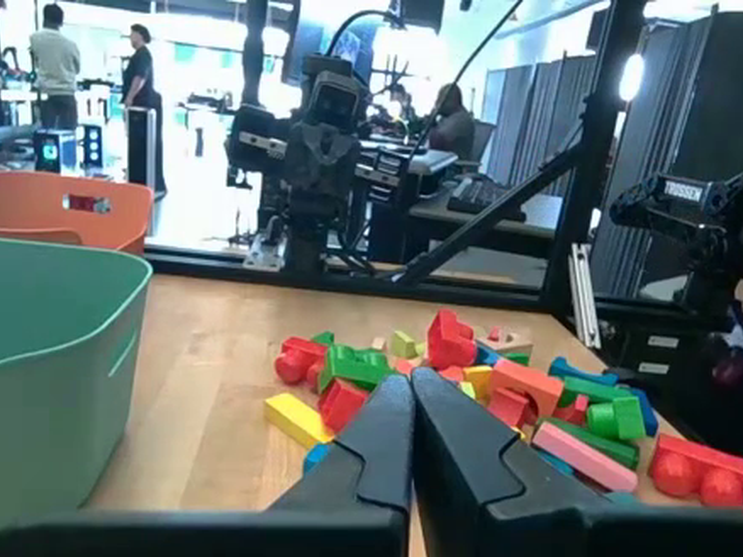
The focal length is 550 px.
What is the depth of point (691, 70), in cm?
210.5
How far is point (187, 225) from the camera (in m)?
3.135
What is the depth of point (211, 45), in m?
3.813
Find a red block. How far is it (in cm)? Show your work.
Location: (692, 469)
Edges: (695, 493), (708, 447)
Size in pixels = √((708 - 695)² + (493 - 447)²) = 48 px
Real size ≈ 3.6 cm
Distance from the camera = focal length × real size / size in pixels = 550 × 3.6 / 48 = 41.2 cm
